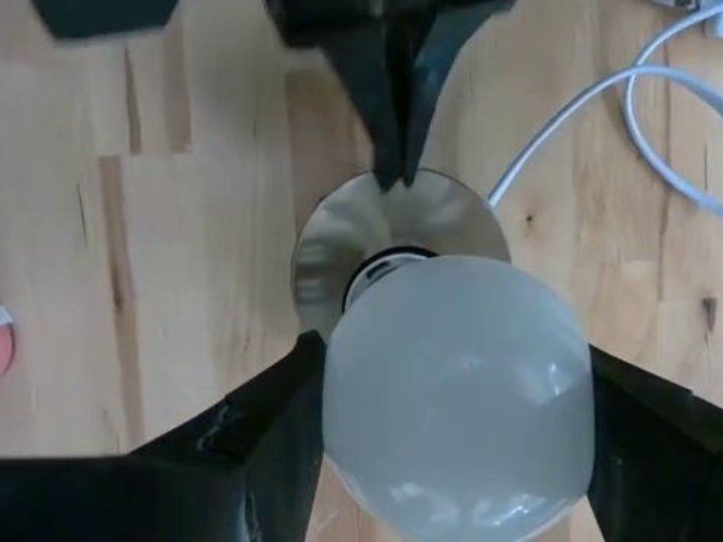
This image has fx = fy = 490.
Question: Distance of the lightbulb at (458, 395) from the lens? A rough figure will do.
Answer: roughly 84 millimetres

Question: Pixel (532, 29) — depth? A rough figure will do.
Answer: roughly 212 millimetres

Question: distance camera the stand at (393, 237)
A rough figure will do.
Answer: roughly 219 millimetres

Question: need distance pixel (405, 508) to the lightbulb at (458, 395)
A rough figure will do.
Answer: roughly 23 millimetres

Question: Looking at this photo, what's the depth of pixel (722, 57)? A rough figure will do.
Answer: roughly 210 millimetres

Question: Estimate the distance that separates pixel (722, 57) and the stand at (393, 237). A rough figure will do.
Answer: roughly 172 millimetres

